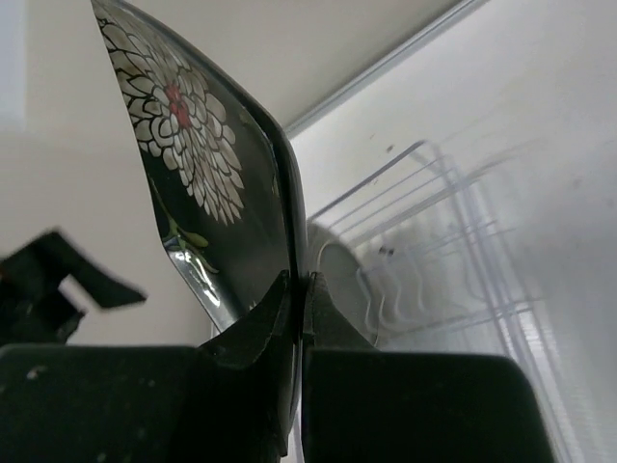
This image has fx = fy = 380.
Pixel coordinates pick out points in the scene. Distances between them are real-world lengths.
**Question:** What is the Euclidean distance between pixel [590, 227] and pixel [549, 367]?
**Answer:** 15.0 cm

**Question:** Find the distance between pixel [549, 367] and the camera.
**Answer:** 38.7 cm

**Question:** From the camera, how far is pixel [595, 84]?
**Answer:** 40.3 cm

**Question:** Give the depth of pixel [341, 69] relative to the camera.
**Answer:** 70.4 cm

